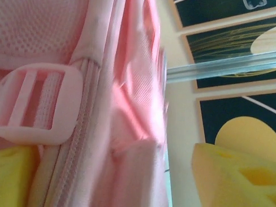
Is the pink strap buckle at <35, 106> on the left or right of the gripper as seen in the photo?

Left.

